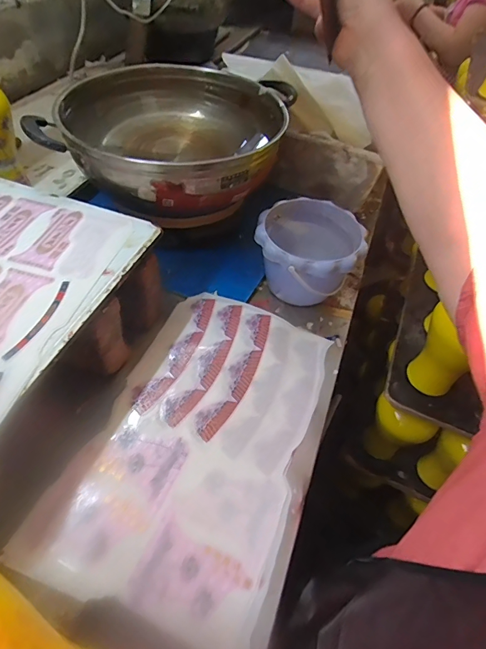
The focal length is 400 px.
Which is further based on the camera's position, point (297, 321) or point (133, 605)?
point (297, 321)

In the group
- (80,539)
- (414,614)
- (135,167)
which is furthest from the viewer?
(135,167)

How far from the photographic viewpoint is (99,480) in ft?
1.453

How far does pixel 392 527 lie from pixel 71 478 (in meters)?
0.779

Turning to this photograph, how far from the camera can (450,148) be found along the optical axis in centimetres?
33.1

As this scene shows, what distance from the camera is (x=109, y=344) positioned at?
48.3 centimetres

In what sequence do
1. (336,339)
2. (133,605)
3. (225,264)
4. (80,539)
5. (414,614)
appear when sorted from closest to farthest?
(414,614)
(133,605)
(80,539)
(336,339)
(225,264)

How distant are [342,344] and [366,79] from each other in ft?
1.123

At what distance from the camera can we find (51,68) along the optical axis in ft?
3.545

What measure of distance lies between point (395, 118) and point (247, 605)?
1.556ft

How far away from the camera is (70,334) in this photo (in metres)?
0.414

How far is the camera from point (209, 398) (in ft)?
1.715

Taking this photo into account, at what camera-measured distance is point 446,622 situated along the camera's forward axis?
0.721ft

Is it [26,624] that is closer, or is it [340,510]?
[26,624]

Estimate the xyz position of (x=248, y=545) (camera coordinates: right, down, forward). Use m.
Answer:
(0.006, 0.228, 0.416)

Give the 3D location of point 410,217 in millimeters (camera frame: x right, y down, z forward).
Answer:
(157, -100, 378)

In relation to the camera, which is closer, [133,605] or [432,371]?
[133,605]

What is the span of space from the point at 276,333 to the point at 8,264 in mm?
353

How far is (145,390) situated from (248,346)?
152 millimetres

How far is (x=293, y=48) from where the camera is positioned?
1520mm

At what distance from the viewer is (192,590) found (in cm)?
37.9

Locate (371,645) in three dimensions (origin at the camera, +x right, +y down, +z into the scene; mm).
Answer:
(81, 203, 255)

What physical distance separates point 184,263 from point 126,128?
23.9 cm
